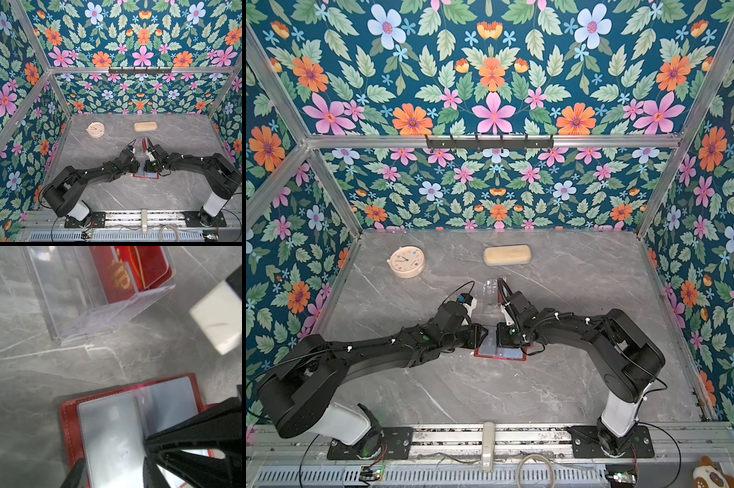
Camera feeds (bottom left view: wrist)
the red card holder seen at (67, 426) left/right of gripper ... Left
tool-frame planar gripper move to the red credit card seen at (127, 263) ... Right by 0.8 centimetres, up by 10.4 centimetres
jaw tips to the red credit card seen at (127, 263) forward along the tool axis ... 8.0 centimetres
